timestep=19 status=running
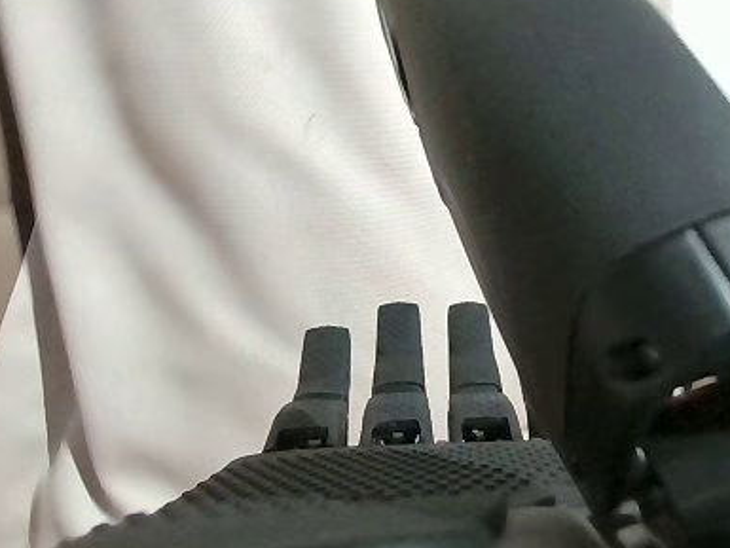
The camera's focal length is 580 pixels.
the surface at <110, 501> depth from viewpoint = 46 centimetres
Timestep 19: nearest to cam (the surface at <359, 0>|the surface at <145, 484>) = the surface at <359, 0>
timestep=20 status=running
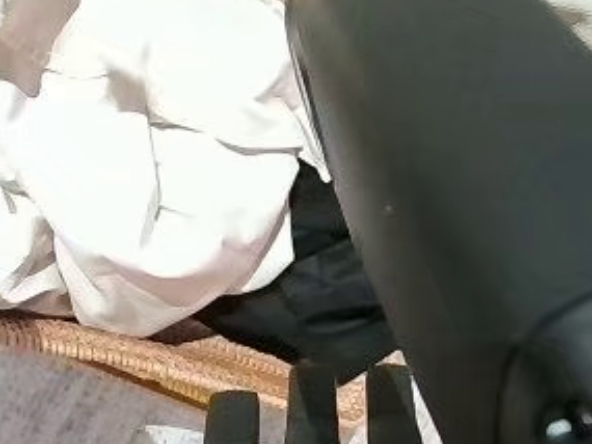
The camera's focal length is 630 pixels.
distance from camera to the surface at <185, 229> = 48 centimetres
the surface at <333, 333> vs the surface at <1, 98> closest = the surface at <1, 98>
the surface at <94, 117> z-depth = 48 centimetres
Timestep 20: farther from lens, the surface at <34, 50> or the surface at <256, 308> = the surface at <256, 308>
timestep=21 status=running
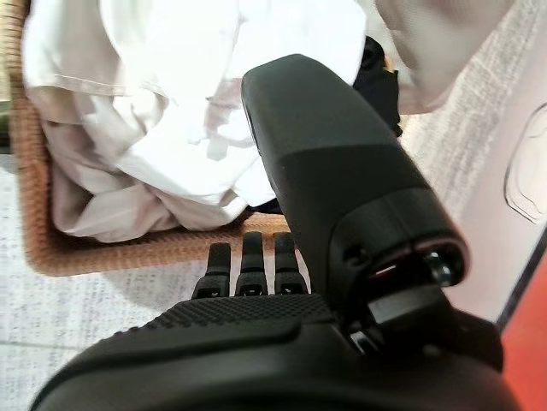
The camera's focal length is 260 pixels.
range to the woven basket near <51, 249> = 27 centimetres
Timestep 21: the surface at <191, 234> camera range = 35 centimetres
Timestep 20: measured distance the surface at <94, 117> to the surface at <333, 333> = 26 centimetres
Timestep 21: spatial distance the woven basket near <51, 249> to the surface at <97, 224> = 5 centimetres
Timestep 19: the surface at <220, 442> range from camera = 45 centimetres
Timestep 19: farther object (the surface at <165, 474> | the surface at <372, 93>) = the surface at <165, 474>
